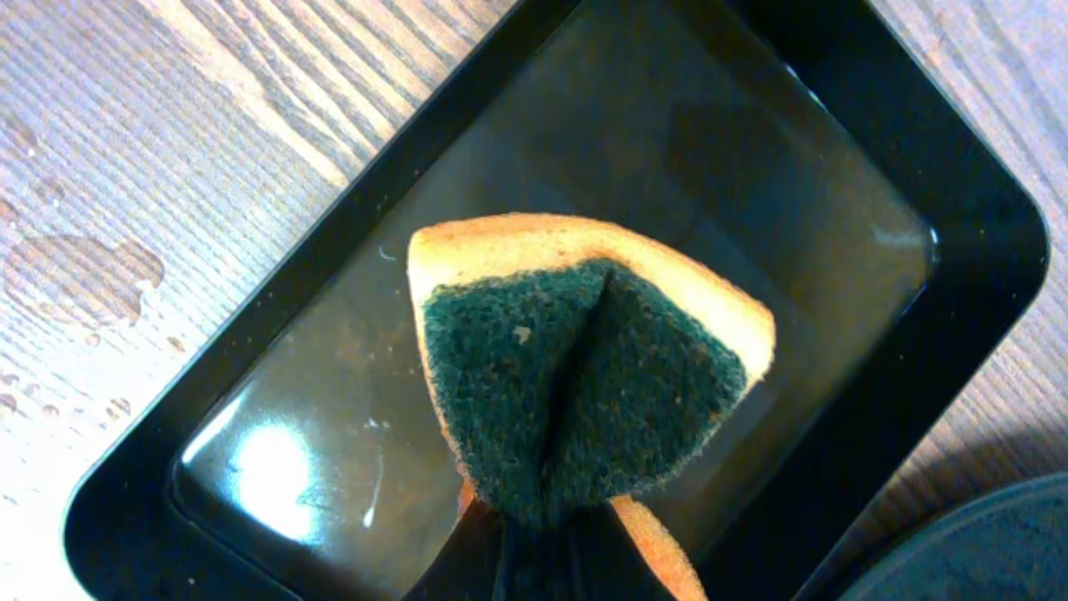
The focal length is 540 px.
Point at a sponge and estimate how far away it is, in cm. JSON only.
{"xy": [594, 344], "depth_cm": 7.5}
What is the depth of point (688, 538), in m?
0.21
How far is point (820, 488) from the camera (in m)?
0.19
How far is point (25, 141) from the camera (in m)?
0.17
